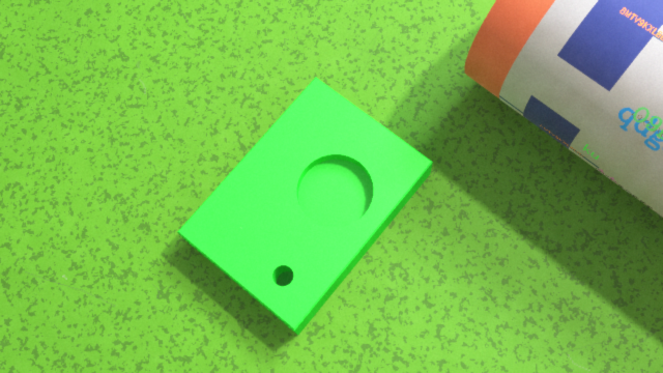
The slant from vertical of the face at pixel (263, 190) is 90°.
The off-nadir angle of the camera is 18°.
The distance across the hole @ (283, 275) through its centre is 0.007 metres.
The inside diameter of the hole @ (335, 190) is 0.027 metres.
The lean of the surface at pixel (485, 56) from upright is 16°.
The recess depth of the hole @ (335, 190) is 0.005 metres.
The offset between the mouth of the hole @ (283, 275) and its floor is 0.011 metres.
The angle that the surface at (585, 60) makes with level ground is 42°.
